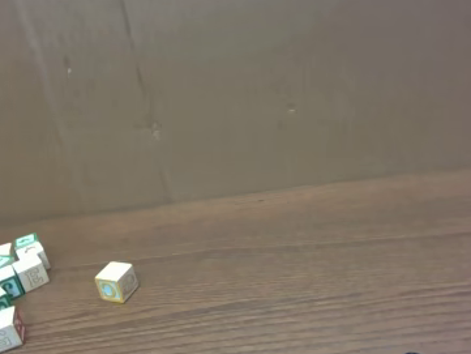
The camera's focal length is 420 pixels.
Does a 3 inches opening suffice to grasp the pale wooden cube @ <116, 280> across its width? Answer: Yes.
